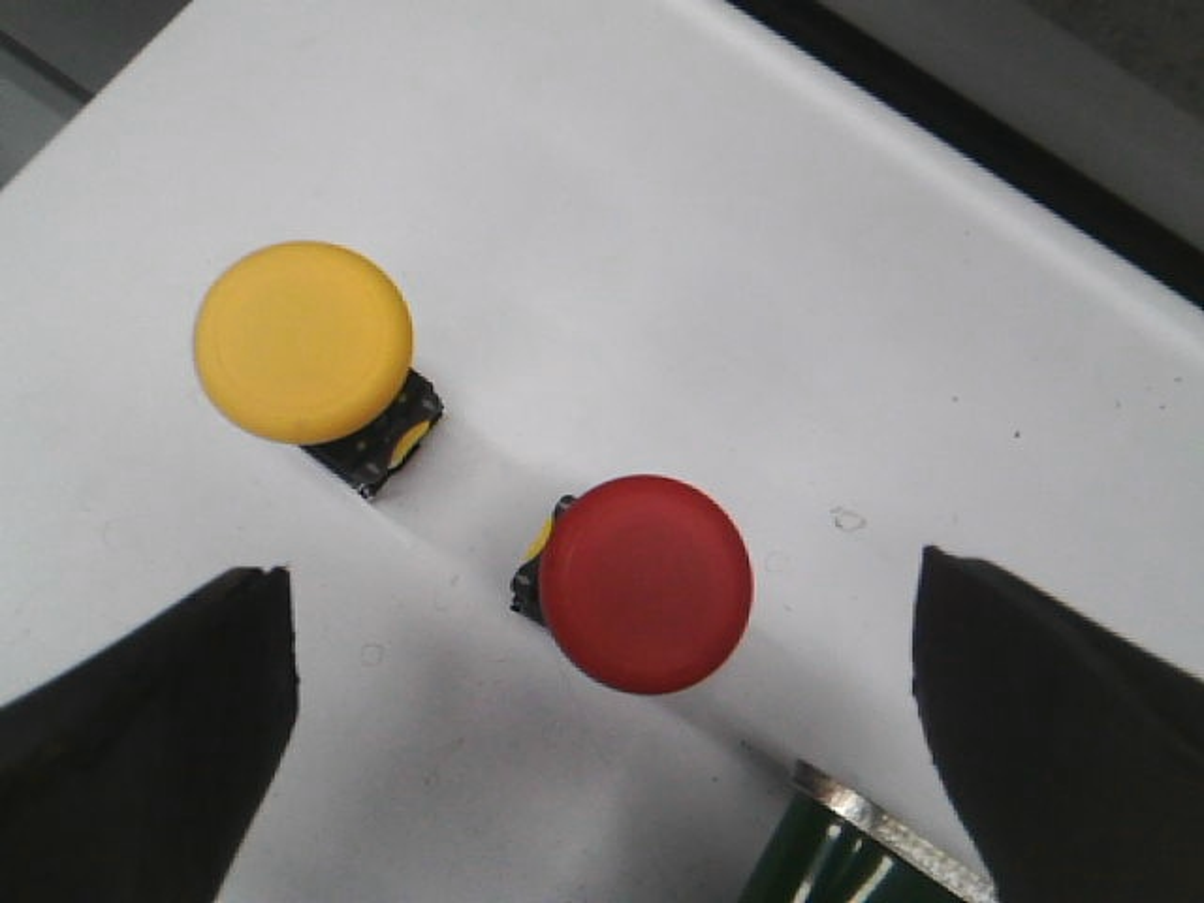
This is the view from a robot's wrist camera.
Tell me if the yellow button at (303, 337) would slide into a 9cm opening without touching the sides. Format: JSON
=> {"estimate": true}
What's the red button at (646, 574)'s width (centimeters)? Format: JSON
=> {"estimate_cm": 3.8}
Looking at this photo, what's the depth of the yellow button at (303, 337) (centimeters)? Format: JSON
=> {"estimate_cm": 16.8}
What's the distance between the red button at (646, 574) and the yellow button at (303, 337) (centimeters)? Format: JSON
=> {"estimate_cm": 7.5}
